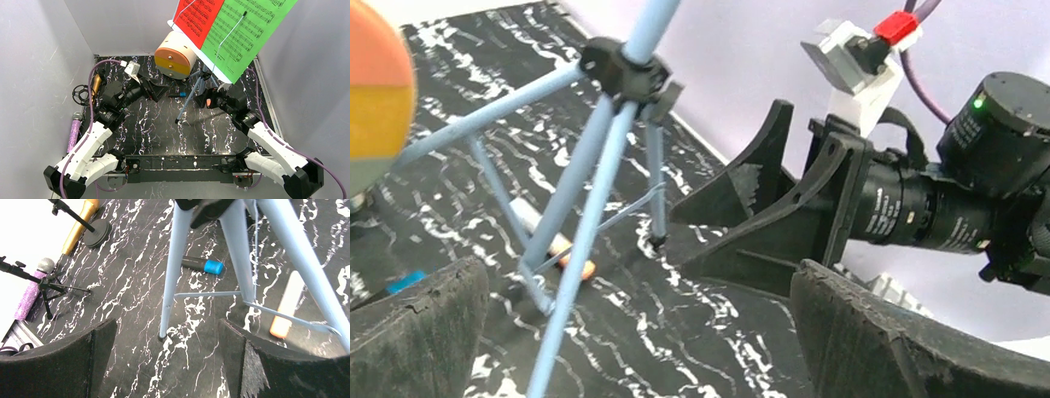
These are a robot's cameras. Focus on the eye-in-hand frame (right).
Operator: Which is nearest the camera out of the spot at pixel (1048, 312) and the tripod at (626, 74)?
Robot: tripod at (626, 74)
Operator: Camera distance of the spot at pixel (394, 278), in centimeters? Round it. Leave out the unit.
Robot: 44
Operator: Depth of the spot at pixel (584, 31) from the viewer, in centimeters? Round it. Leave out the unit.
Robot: 87
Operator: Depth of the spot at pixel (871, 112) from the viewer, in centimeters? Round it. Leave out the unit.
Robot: 32
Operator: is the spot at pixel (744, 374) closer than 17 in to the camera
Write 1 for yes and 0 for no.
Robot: 0
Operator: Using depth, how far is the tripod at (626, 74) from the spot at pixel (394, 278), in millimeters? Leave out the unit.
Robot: 300
